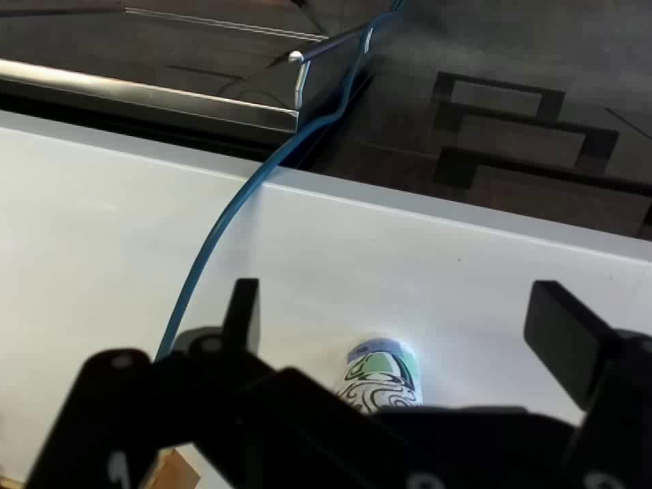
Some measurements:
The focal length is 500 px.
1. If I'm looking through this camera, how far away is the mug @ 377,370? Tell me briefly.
It's about 364 mm away.
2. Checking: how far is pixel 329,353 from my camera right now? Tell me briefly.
430 mm.
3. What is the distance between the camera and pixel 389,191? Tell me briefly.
383 mm or so.
